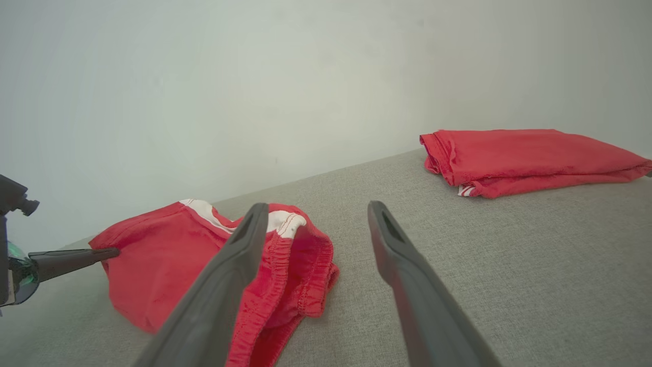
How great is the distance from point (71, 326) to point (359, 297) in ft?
1.08

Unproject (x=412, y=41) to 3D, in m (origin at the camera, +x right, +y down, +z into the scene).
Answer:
(0.179, -0.336, 0.506)

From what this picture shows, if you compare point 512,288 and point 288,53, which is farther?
point 288,53

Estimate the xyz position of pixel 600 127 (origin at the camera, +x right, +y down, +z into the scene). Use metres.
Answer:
(0.704, -0.195, 0.598)

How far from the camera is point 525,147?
30.9cm

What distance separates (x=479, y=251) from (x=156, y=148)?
69.0 cm

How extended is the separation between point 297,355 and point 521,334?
0.523 ft

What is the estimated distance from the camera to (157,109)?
0.55 metres

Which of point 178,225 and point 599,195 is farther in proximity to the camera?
point 178,225

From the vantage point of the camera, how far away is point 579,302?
0.552ft

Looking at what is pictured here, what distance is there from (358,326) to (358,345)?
0.01 meters

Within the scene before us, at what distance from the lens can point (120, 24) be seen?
1.554 feet

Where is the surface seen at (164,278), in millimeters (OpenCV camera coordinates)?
(-188, 86, 282)

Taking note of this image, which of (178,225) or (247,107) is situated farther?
(247,107)

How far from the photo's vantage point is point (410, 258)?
7.8cm

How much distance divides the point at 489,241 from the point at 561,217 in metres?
0.08

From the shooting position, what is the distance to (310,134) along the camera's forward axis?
0.59m

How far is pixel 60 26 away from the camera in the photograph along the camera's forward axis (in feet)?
1.54

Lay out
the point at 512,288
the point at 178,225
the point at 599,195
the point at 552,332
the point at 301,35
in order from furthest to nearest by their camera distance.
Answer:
the point at 301,35, the point at 178,225, the point at 599,195, the point at 512,288, the point at 552,332

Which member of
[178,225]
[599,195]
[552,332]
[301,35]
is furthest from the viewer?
[301,35]

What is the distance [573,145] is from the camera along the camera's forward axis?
0.959 feet

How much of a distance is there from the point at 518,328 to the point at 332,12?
571 millimetres

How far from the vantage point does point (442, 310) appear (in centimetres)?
6.1
